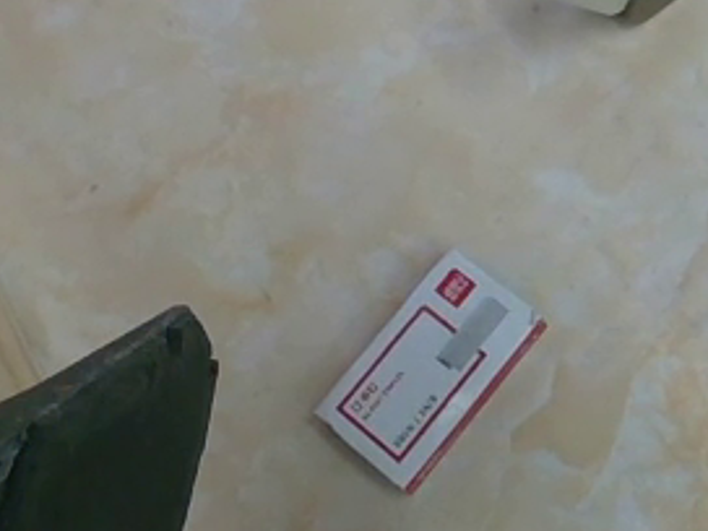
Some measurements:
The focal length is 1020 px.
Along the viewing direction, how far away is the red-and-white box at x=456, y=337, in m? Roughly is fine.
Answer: 0.32m
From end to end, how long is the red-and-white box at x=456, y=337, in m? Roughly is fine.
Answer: 0.07m
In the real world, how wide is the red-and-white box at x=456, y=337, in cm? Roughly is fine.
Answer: 4cm
